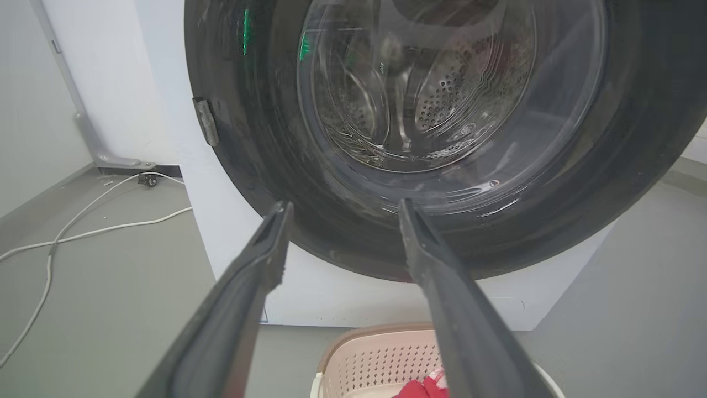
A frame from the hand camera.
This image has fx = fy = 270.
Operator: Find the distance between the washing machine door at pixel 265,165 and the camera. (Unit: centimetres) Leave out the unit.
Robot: 30.0
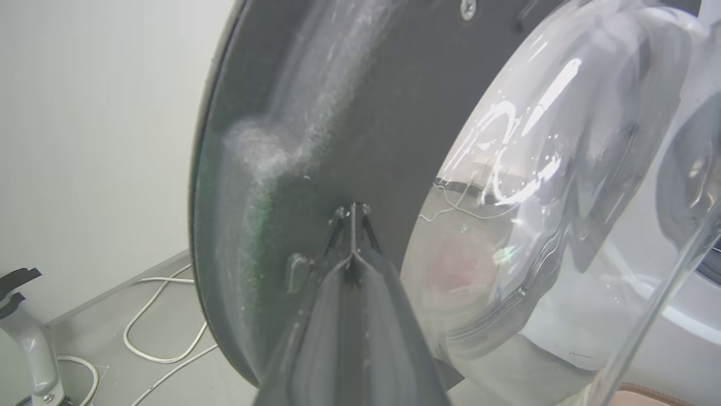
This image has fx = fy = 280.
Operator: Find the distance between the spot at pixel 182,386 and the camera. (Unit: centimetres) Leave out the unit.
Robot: 52.1
